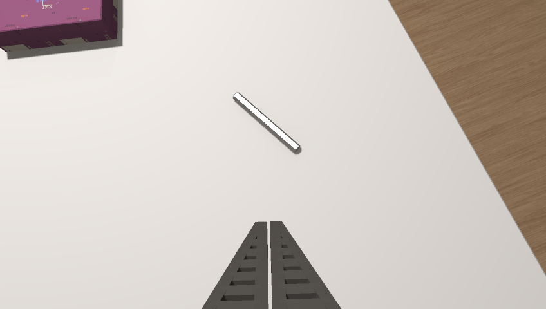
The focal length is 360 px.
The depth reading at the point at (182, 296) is 12 inches.
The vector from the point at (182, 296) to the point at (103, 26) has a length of 10 inches.
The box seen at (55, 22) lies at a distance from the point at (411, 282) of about 15 inches.
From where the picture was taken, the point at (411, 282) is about 12 inches away.
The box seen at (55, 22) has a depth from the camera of 13 inches.
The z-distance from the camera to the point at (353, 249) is 12 inches.
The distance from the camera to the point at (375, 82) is 13 inches.
